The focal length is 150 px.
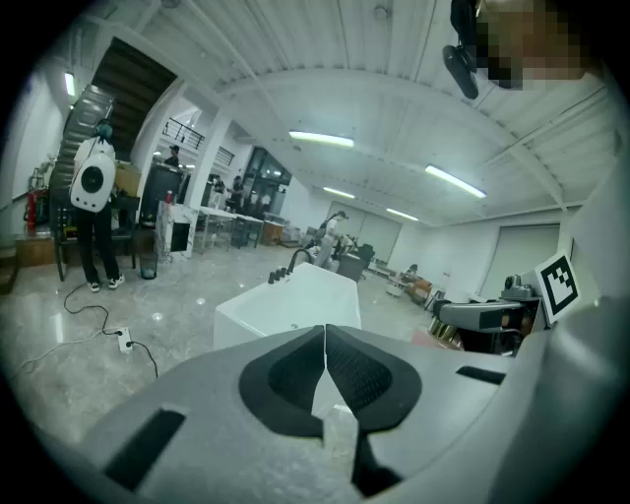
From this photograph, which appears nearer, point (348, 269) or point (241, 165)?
point (348, 269)

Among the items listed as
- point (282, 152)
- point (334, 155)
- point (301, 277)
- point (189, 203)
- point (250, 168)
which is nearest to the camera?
point (301, 277)

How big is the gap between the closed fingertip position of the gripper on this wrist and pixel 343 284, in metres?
1.809

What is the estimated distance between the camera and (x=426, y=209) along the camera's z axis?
4.148 meters

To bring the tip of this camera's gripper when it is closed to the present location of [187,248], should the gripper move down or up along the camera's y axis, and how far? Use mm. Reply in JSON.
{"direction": "up", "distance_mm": 98}

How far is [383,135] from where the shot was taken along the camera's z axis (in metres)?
2.014

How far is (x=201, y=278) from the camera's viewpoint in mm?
1661

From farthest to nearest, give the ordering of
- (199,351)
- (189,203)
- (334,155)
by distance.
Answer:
(334,155)
(189,203)
(199,351)

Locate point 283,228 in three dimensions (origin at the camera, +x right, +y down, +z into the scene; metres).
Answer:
(-1.276, -0.800, 5.152)

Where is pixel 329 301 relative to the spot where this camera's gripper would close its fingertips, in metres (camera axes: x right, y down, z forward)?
(0.122, 0.594, 1.744)

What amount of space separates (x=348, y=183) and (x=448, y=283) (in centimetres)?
435.5

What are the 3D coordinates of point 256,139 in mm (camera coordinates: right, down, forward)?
(-1507, -2704, 2934)

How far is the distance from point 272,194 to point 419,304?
20.592 feet

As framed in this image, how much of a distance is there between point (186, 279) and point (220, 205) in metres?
2.857

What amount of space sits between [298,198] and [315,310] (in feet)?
15.013

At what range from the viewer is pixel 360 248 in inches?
167.88

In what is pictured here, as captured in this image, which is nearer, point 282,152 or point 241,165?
point 282,152

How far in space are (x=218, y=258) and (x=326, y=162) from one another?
3590 mm

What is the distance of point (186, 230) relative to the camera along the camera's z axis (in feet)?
5.761

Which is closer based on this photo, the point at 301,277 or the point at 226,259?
the point at 301,277

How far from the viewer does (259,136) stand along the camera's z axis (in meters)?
2.912

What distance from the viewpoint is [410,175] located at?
2.859m

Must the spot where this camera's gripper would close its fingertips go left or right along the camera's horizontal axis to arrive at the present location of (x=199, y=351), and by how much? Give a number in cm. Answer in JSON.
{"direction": "left", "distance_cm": 87.4}

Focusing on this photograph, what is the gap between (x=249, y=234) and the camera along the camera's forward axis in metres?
4.007

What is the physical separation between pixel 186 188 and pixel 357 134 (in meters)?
3.388

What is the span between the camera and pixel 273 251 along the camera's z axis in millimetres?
4212

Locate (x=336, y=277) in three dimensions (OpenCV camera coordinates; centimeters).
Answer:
(22.2, 33.5, 190.9)
